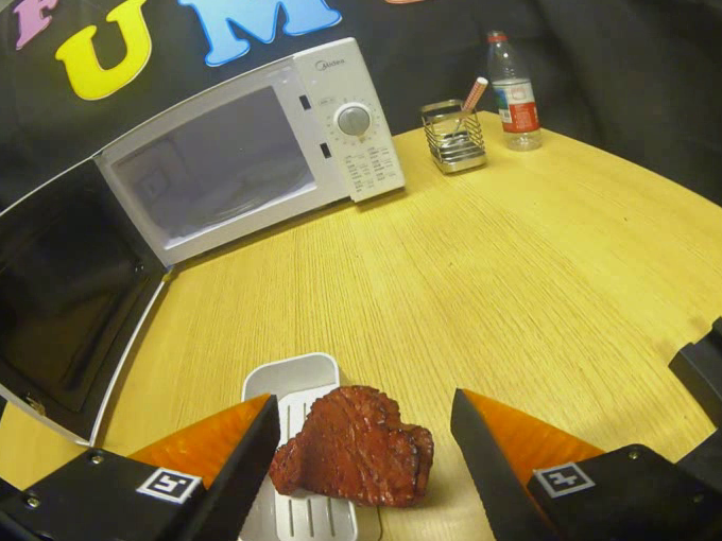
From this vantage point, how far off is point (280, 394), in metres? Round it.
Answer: 0.23 m.
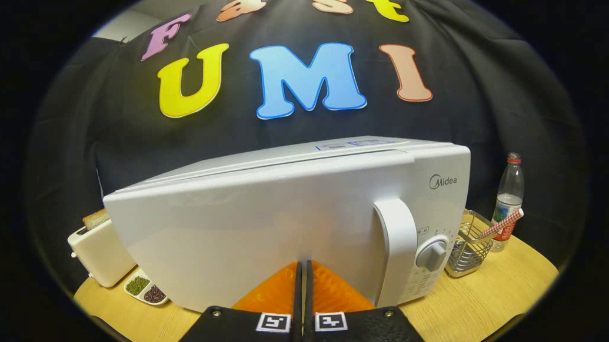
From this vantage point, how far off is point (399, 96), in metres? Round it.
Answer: 0.53 m.
